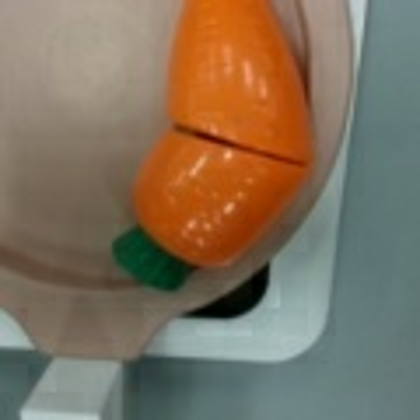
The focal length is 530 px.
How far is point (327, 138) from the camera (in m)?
0.13
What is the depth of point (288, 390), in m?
0.21
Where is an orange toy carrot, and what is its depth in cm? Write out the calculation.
Position in the image: (239, 152)
Opposite edges: (174, 133), (305, 171)
Span in the image = √((305 − 174)² + (171 − 133)²) = 136 px
Physical span ≈ 3.0 cm
Depth = focal length × physical span / span in the image = 530 × 3.0 / 136 = 11.7 cm
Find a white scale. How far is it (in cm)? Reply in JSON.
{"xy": [292, 316], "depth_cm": 16.8}
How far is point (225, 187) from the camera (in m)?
0.11
